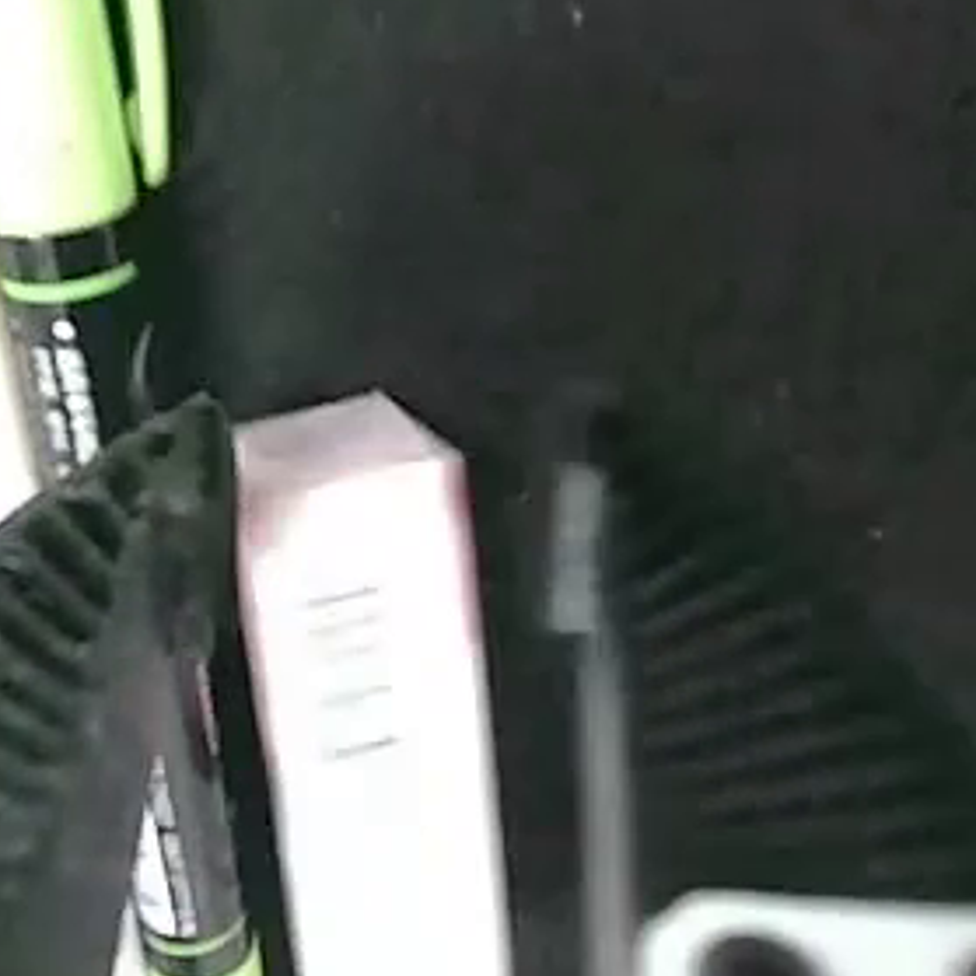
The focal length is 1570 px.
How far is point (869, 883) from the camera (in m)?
0.09
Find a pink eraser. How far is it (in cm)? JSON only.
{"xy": [358, 606], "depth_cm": 13.5}
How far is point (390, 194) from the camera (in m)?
0.14
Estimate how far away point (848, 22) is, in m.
0.13
